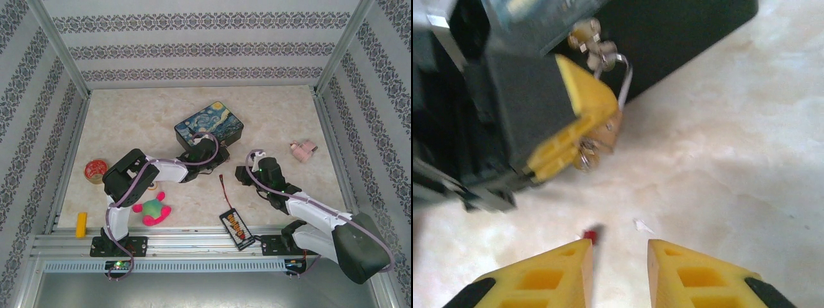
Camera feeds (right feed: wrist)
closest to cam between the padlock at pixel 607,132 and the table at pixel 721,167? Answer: the padlock
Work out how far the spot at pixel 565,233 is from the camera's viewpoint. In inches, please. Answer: 7.9 inches
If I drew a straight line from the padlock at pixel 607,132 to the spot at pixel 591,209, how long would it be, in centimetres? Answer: 8.1 centimetres
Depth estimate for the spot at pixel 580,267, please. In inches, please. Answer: 2.7 inches
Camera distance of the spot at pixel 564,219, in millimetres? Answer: 207 millimetres
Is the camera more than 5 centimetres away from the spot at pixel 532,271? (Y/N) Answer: Y
